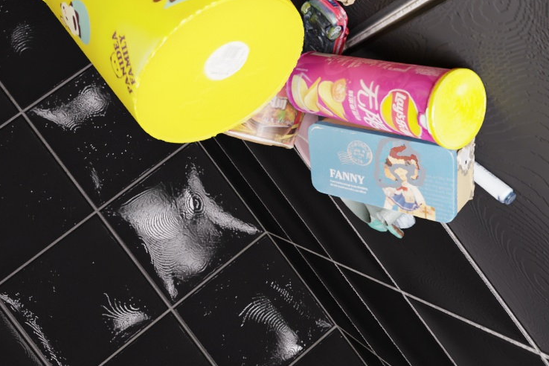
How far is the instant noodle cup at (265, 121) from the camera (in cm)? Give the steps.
Edges: (225, 134), (284, 90)
Real span: about 10.6 cm
Span in pixels = sqrt((284 - 225)^2 + (134 - 90)^2) = 74 px
Focal length: about 680 px
Distance from the camera = focal length * real span / span in pixels = 680 * 10.6 / 74 = 97.4 cm
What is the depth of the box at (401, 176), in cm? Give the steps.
Edges: (310, 159), (474, 185)
Real span: about 17.6 cm
Span in pixels = sqrt((474 - 310)^2 + (185 - 159)^2) = 166 px
Distance from the camera = focal length * real span / span in pixels = 680 * 17.6 / 166 = 72.1 cm
